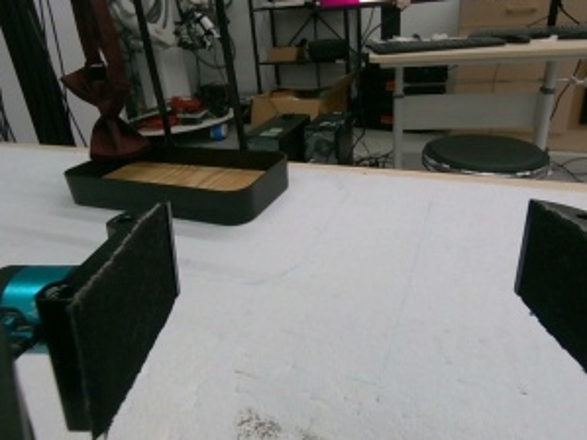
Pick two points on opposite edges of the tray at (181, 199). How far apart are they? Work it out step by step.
Physical span ≈ 19.9 cm
Edge pixels: (67, 178), (285, 190)
Apparent span = √((285 − 67)² + (190 − 178)²) = 218 px
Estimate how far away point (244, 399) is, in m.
0.185
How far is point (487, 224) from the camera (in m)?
0.311
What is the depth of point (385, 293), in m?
0.246
